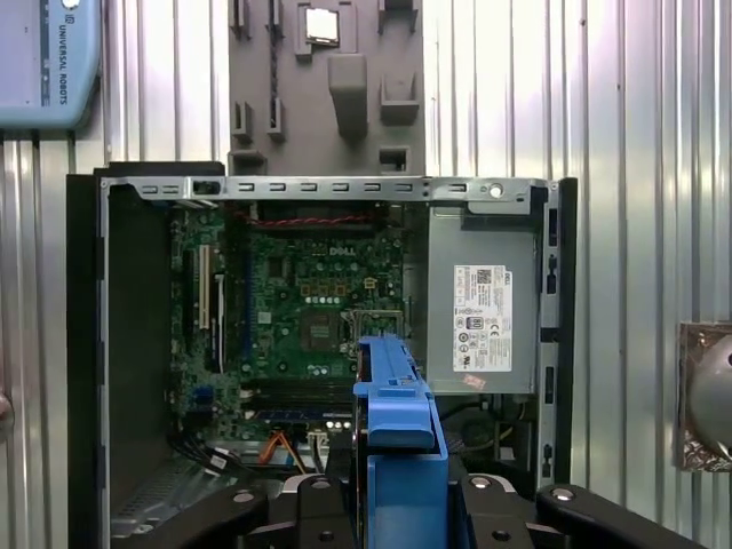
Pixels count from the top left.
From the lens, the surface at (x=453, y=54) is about 19 inches away.
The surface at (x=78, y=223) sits 13 inches from the camera.
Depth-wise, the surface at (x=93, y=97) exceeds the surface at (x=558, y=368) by 6 inches.
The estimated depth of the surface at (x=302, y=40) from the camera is 19 inches.
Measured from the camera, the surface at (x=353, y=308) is 19 inches away.
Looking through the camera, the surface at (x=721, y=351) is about 18 inches away.
